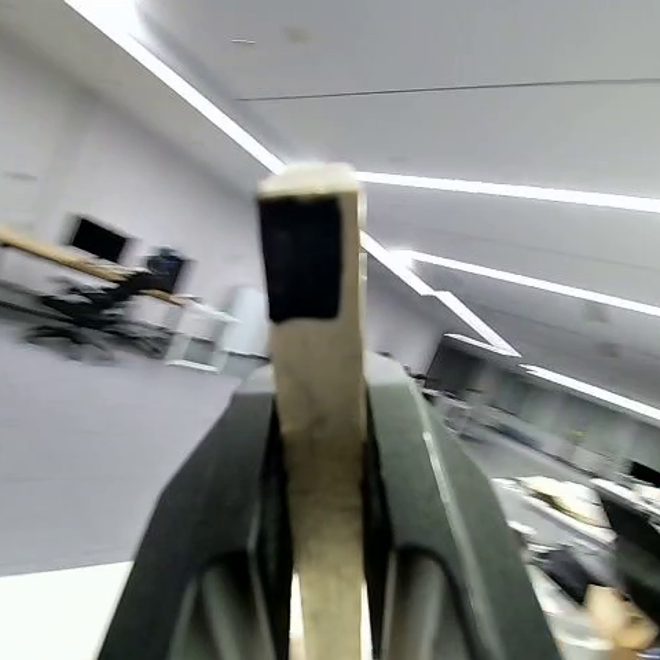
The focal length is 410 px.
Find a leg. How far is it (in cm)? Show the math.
Pixel: (314, 455)
Endpoints: (277, 413), (365, 410)
Size in the image = √((365 − 277)² + (413 − 410)²) = 88 px
Real size ≈ 1.4 cm
Depth = focal length × real size ÷ size in the image = 410 × 1.4 ÷ 88 = 6.5 cm
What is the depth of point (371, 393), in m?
0.073
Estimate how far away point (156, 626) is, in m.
0.048
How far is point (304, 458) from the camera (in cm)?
6.8
